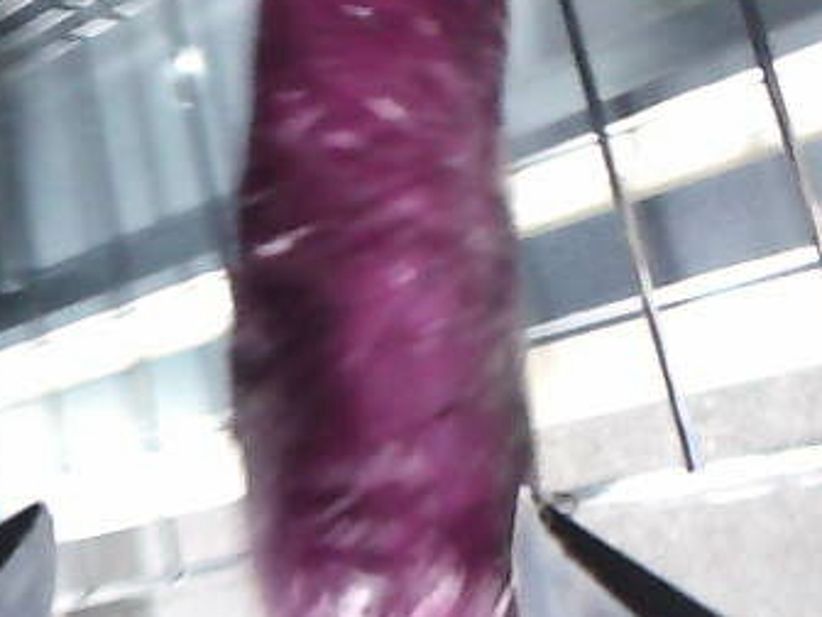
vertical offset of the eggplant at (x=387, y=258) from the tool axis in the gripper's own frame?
33 millimeters up.
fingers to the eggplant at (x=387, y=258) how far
37 millimeters.
